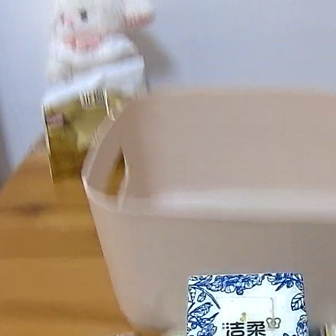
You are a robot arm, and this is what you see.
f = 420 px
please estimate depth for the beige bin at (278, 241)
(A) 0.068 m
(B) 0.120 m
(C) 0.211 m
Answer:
C
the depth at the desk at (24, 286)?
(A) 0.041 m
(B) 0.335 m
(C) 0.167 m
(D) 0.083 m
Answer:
B
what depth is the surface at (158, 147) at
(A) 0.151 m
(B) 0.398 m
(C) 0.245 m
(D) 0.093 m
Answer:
B
